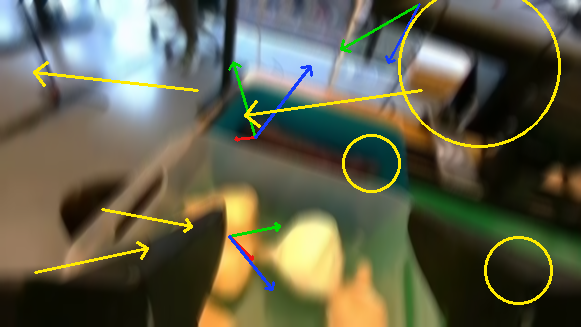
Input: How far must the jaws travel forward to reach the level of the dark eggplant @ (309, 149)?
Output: 21.2 cm
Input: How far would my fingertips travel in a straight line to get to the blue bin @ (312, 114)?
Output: 23.2 cm
